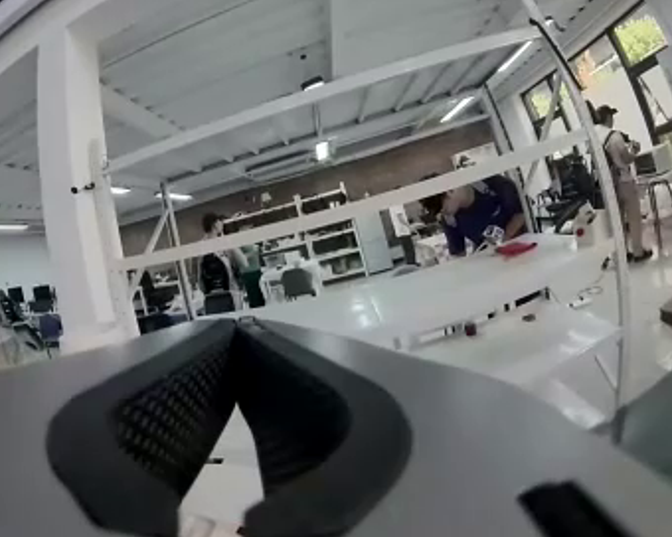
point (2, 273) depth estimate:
2.80 meters
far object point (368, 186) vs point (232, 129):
point (368, 186)
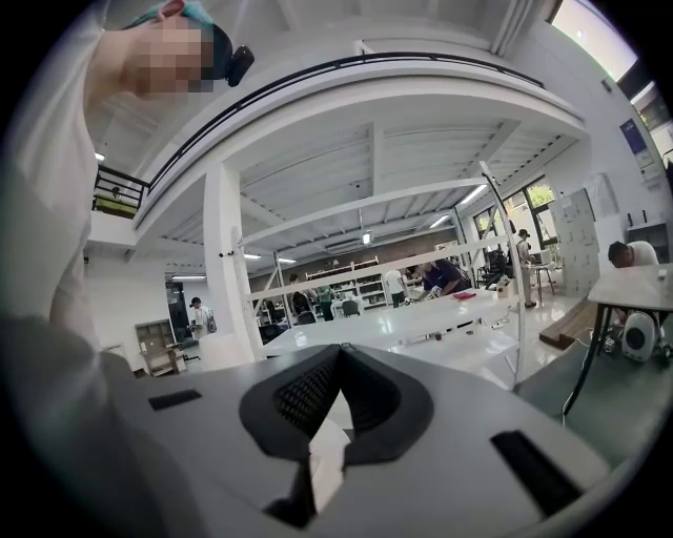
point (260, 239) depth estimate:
1.08 meters
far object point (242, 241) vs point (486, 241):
point (242, 241)
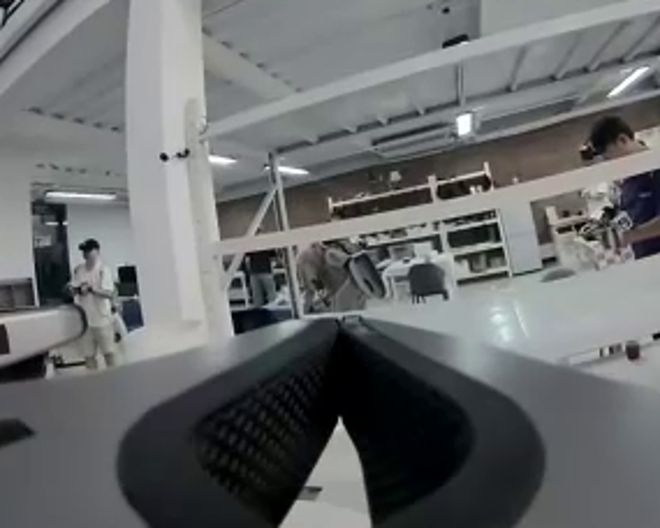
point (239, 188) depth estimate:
4.36 meters
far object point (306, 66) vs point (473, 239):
point (473, 239)
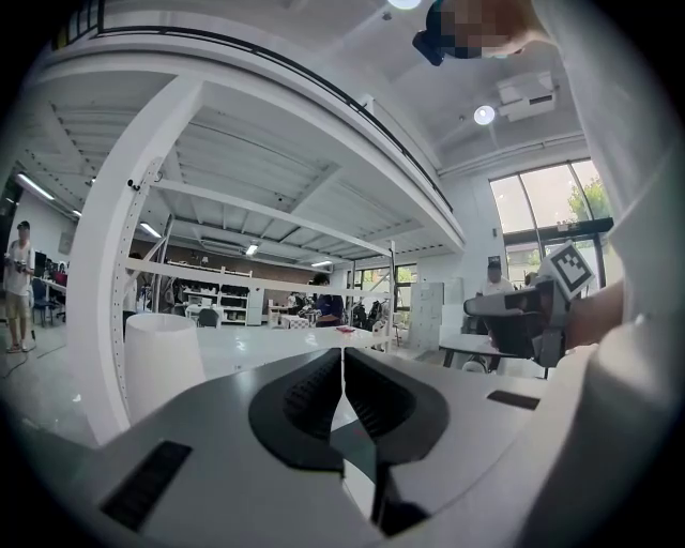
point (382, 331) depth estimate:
1.49 meters
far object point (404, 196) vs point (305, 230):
point (404, 196)
